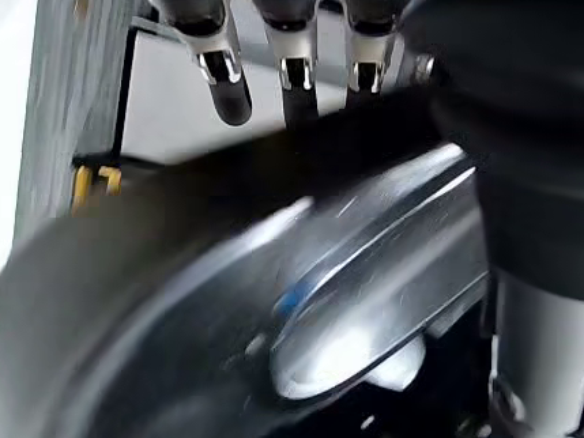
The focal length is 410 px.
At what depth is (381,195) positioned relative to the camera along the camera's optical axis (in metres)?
0.086

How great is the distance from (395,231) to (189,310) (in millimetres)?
78

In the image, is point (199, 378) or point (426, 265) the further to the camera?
point (426, 265)

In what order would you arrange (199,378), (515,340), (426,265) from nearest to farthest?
(515,340), (199,378), (426,265)

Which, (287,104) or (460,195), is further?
(287,104)

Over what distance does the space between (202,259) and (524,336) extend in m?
0.058

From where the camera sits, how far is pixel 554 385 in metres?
0.063

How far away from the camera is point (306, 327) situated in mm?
120

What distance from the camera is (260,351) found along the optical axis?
117 mm

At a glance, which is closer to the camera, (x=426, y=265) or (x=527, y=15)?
(x=527, y=15)

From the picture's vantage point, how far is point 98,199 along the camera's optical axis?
103 millimetres

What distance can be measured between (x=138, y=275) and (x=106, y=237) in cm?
1.3

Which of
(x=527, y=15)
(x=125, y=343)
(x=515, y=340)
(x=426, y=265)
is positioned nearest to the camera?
(x=527, y=15)

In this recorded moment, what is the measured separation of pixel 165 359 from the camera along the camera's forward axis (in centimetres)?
10.9

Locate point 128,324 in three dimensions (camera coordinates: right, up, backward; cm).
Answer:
(-3.1, -2.0, -8.3)

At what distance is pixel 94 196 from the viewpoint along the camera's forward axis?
10.7cm

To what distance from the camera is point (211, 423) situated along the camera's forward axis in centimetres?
12.6

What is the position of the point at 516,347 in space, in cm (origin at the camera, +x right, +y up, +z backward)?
(3.9, -2.2, -6.5)

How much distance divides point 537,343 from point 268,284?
55 mm

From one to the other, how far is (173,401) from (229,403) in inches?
0.65

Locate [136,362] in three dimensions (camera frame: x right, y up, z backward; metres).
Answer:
(-0.037, -0.035, -0.104)

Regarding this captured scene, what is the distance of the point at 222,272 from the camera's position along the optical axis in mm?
81

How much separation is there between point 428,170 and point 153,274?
59 millimetres
